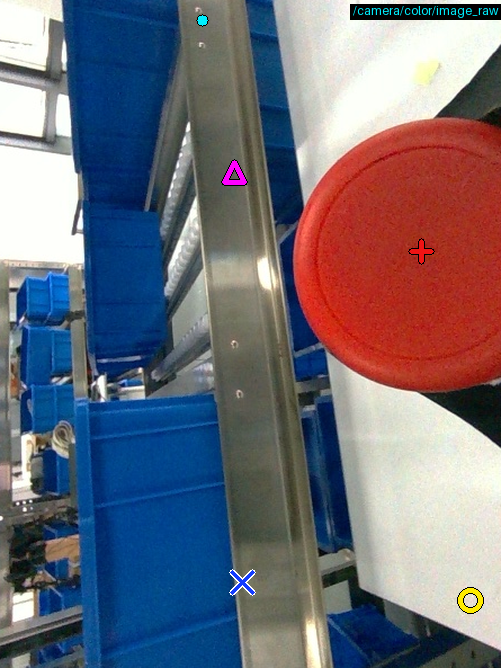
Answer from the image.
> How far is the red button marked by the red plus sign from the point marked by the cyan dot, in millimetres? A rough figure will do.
694 mm
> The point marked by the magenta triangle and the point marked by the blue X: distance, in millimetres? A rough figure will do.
476 mm
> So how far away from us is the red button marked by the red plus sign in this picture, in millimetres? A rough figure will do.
64 mm
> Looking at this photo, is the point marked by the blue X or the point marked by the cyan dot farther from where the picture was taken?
The point marked by the cyan dot
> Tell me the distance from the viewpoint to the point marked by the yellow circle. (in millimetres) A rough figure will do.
434 mm
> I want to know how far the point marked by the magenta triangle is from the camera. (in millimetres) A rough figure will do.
583 mm
